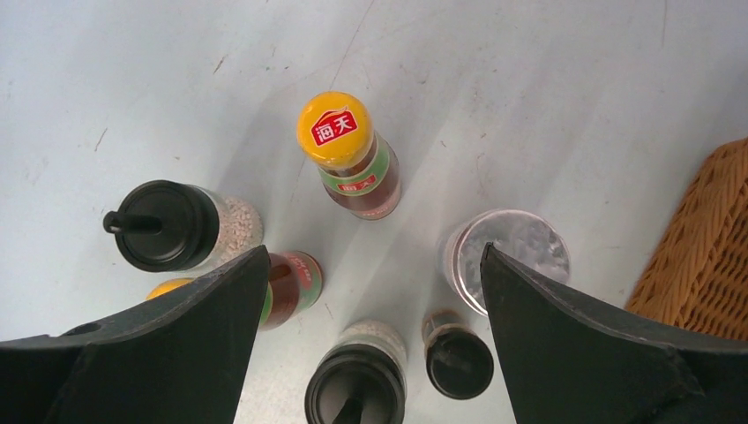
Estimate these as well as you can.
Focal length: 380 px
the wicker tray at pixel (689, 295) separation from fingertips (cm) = 25.3
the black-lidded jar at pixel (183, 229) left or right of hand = left
